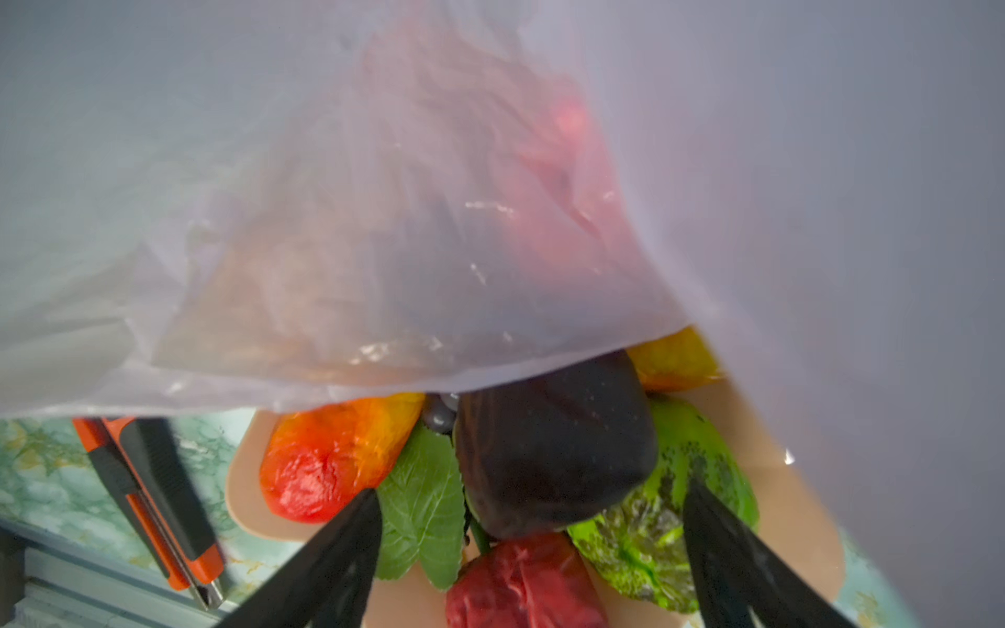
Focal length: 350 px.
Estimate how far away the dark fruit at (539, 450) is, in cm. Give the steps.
True span ≈ 5.2 cm
Opposite edges: (460, 470), (653, 424)
Span in the image = √((653 - 460)² + (470 - 424)²) = 198 px
Distance from the camera = focal length × true span / span in the image = 350 × 5.2 / 198 = 9.2 cm
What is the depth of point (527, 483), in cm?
8.4
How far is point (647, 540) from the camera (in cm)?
11.4
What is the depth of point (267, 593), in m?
0.060
